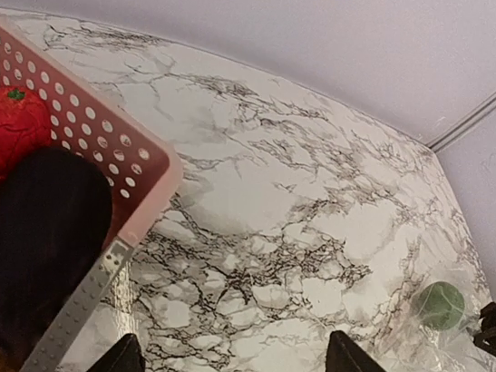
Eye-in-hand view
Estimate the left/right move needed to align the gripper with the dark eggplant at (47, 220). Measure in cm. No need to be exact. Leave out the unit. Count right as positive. -9
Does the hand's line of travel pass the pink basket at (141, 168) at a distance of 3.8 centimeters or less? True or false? false
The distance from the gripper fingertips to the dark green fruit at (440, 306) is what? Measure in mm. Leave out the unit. 374
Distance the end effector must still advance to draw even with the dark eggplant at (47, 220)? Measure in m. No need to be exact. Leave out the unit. 0.05
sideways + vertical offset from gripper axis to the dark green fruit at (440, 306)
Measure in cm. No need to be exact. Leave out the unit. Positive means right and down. (28, 19)
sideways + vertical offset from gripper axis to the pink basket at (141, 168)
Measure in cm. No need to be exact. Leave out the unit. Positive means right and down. (-6, -2)
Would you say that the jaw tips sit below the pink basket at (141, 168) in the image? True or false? true
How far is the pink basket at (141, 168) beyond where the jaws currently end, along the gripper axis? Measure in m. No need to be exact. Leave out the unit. 0.11
